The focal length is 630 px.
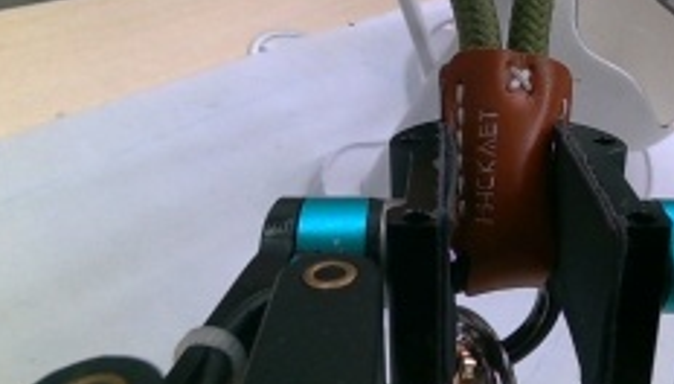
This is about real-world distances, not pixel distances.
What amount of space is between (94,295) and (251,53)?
17.1 cm

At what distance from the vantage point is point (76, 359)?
0.216m

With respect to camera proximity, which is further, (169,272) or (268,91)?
(268,91)

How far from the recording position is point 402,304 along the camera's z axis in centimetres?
8.0

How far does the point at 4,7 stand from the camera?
1125 mm

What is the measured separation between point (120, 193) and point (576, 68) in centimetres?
20.4

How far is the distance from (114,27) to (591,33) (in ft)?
0.899

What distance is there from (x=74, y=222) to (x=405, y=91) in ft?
0.601

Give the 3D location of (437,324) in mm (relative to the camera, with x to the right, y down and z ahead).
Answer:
(13, 17, 81)

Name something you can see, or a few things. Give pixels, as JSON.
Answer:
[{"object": "metal split ring", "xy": [480, 359]}]

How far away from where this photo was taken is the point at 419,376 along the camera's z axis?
0.087m

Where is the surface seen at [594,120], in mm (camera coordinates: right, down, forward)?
(127, -35, 294)

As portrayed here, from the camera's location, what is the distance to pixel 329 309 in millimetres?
66

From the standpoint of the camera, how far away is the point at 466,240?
0.089 metres

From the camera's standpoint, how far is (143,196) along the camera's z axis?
258mm

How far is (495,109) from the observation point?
0.276ft

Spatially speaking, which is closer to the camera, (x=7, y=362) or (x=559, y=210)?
(x=559, y=210)

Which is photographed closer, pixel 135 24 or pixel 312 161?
pixel 312 161
